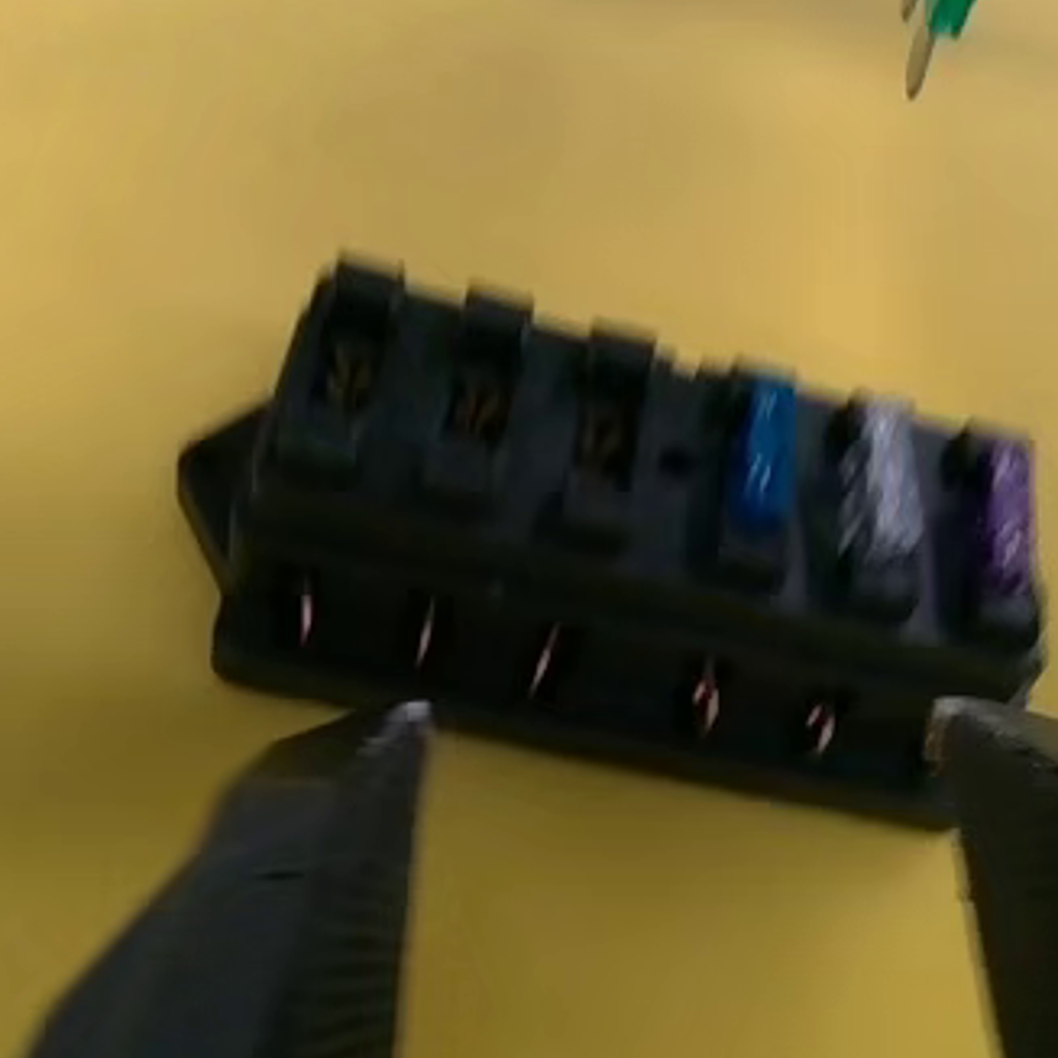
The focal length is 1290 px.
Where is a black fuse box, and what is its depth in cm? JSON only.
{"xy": [603, 548], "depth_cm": 13.6}
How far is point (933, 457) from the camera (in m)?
0.15
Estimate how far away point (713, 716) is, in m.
0.15
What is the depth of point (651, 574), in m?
0.14
